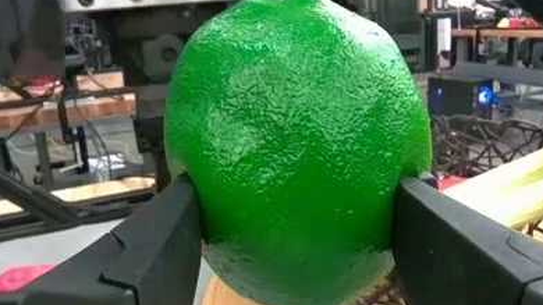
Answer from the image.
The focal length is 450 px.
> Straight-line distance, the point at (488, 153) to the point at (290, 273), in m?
approx. 0.426 m
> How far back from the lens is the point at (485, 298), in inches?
approx. 2.7 in
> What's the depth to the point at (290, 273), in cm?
approx. 9.8 cm
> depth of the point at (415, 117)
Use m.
approx. 0.101 m
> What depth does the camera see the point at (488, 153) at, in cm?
approx. 46.4 cm
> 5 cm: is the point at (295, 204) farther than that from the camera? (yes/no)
yes
